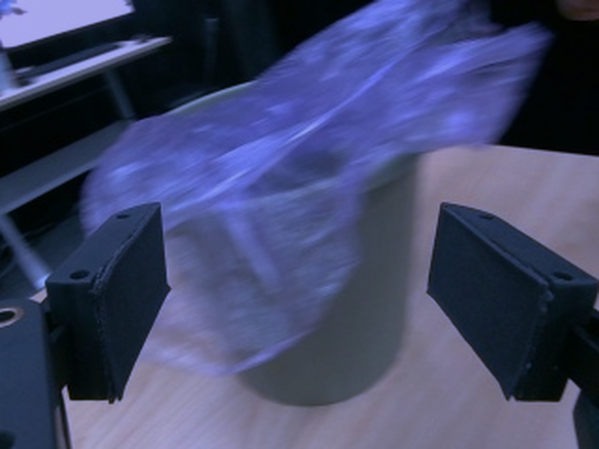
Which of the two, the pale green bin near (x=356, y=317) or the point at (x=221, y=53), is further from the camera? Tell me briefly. The point at (x=221, y=53).
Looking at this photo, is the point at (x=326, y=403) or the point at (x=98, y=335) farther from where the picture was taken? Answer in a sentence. The point at (x=326, y=403) sits farther back.
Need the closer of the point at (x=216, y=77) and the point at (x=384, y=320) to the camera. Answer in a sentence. The point at (x=384, y=320) is closest.
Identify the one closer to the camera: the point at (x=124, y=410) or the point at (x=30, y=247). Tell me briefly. Looks like the point at (x=124, y=410).
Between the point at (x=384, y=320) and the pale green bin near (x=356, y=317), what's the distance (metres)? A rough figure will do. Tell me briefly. Around 0.04 metres, point to point.
